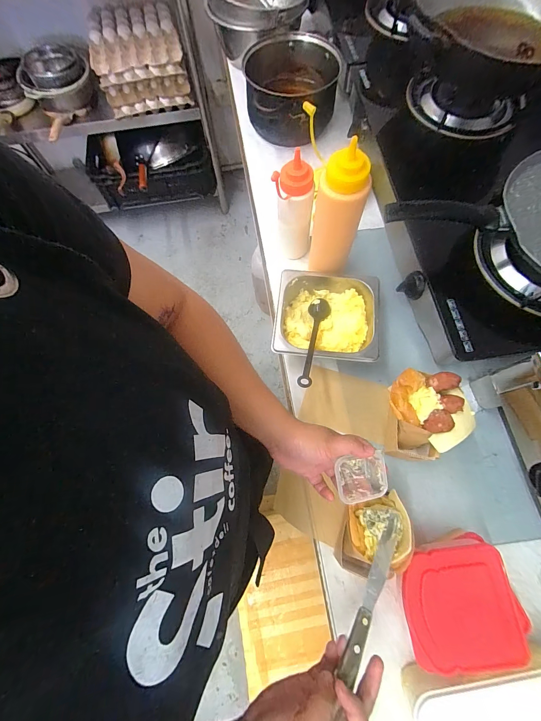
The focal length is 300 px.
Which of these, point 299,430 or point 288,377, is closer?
point 299,430

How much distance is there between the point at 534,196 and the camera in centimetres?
46.5

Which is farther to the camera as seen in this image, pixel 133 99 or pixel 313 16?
pixel 133 99

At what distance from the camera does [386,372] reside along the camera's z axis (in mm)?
544

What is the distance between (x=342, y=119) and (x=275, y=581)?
45.64 inches

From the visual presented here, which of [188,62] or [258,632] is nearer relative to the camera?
[258,632]

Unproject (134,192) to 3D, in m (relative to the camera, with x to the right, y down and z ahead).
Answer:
(-0.622, -0.768, 1.368)

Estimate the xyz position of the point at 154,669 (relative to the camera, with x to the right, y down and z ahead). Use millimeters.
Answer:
(-55, 148, 143)

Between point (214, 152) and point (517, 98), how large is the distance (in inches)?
44.50

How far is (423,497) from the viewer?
1.506 ft

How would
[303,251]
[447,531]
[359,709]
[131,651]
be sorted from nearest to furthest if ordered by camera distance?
1. [131,651]
2. [359,709]
3. [447,531]
4. [303,251]

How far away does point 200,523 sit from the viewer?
0.171 metres

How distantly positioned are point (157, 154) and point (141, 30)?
0.354m

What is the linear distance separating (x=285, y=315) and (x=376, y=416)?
9.18 inches

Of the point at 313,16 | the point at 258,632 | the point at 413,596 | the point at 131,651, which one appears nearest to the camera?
the point at 131,651

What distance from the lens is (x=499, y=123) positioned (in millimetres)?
595

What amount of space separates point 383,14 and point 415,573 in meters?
1.180

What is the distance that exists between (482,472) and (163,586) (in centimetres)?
51.1

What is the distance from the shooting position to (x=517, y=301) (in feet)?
1.535

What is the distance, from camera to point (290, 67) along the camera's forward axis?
2.377 ft

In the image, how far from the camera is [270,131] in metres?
0.683

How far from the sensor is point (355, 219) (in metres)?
0.446

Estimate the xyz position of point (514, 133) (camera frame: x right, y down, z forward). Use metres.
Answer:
(0.487, -0.454, 0.596)
